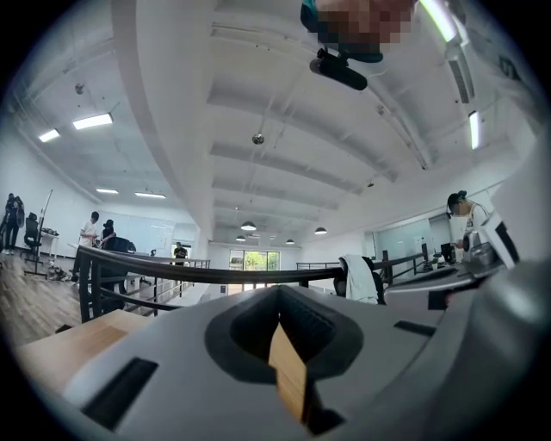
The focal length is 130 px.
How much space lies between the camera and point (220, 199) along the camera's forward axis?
5.122 metres

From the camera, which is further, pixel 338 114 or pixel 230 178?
pixel 230 178

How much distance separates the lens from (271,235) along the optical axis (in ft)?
20.423

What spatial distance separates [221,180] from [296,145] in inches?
110.79

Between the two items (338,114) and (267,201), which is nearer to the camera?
(338,114)

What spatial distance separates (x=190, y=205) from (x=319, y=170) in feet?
11.979

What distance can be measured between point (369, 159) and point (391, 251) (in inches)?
154.23

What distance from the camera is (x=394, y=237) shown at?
424.4cm

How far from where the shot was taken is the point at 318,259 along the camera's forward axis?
5.558 meters

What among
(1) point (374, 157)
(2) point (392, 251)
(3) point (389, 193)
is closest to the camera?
(1) point (374, 157)

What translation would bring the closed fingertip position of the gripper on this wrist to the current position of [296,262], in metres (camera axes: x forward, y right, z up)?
(5.872, 0.979, -1.977)

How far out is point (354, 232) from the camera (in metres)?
4.899

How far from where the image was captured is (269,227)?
20.778 feet

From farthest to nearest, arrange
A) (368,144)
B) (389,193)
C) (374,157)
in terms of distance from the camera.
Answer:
(389,193) > (374,157) > (368,144)

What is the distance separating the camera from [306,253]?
606.9 centimetres

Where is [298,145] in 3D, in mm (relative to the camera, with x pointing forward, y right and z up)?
(2862, 542, 1815)

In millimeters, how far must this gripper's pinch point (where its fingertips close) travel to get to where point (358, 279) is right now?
901

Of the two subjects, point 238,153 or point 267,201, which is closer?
point 238,153

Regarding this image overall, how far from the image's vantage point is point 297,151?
10.041 ft

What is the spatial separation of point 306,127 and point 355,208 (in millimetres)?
3935

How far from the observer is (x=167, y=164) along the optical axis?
1308 millimetres

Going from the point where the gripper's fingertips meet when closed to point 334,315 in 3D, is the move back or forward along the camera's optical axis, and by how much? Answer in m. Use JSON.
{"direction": "back", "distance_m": 0.053}

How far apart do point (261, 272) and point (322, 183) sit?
3929mm

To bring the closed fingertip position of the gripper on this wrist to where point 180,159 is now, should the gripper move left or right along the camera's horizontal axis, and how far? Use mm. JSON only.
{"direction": "left", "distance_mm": 1440}

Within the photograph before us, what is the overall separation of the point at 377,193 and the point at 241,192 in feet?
16.630

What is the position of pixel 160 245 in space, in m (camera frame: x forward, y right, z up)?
(3.764, -4.207, -0.950)

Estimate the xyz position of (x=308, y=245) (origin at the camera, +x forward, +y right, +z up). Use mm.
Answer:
(6153, 1597, -1273)
